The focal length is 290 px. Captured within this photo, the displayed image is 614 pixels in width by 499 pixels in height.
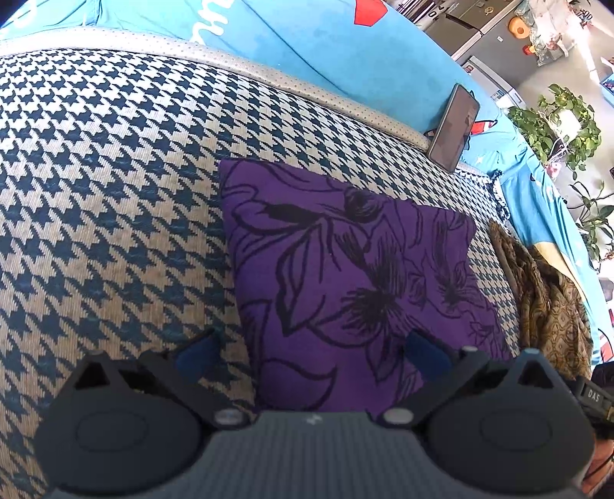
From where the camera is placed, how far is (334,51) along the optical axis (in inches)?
11.39

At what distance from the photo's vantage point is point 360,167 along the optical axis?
285 millimetres

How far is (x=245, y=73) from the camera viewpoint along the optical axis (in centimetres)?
25.3

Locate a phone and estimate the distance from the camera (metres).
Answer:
(454,127), 0.408 metres

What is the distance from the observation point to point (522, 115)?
1024 mm

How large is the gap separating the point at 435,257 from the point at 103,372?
222mm

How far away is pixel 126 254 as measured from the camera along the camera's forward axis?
13.2 cm

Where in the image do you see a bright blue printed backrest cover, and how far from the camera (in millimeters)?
(307, 50), 279 millimeters

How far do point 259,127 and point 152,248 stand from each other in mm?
148

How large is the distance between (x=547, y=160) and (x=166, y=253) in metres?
1.68

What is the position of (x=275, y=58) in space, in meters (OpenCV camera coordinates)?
(-0.046, -0.249, 0.277)

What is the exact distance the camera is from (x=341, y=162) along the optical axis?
0.27 meters

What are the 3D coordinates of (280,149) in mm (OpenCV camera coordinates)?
(-29, -99, 230)

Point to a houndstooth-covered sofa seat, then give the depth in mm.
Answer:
(114, 184), 140 mm

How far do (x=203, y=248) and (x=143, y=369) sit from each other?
9.7 centimetres

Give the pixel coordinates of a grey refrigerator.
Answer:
(472, 34)

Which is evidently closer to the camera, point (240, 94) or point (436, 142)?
point (240, 94)

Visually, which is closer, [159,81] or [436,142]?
[159,81]

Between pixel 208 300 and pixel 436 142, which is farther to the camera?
pixel 436 142

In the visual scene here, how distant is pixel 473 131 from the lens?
0.46 meters

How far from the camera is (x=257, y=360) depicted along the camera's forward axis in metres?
0.10
